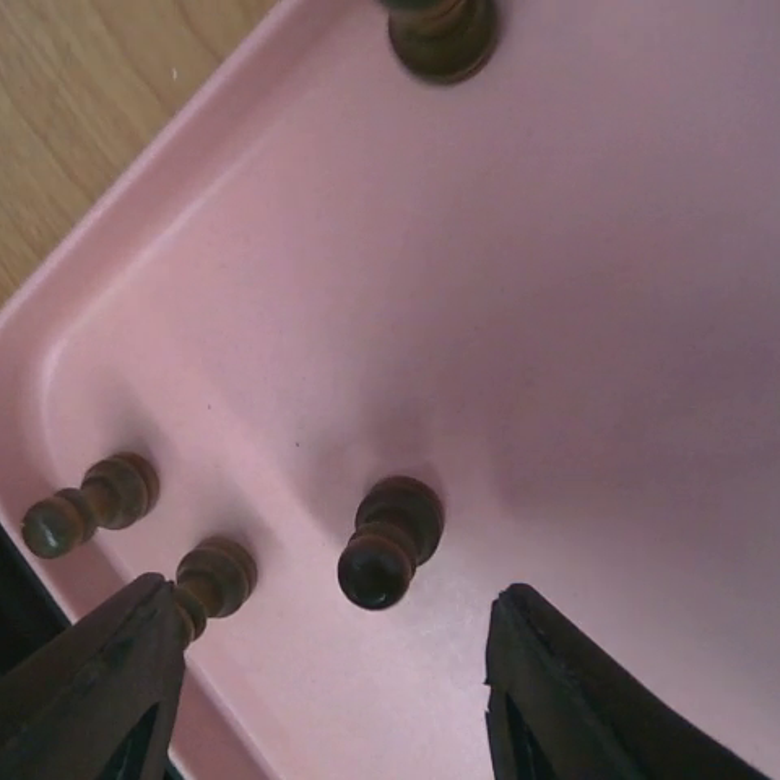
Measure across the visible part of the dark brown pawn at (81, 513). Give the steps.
True size ≈ 2.8 cm
Opposite edges: (28, 547), (152, 469)
Size in pixels = √((152 - 28)² + (547 - 469)²) = 146 px
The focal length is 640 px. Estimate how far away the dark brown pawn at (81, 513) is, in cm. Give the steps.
Depth = focal length × true size / size in pixels = 640 × 2.8 / 146 = 12.3 cm
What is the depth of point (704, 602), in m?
0.105
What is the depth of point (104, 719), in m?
0.065
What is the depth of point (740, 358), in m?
0.097
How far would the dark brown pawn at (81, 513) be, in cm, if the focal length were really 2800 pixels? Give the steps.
Depth = focal length × true size / size in pixels = 2800 × 2.8 / 146 = 53.7 cm
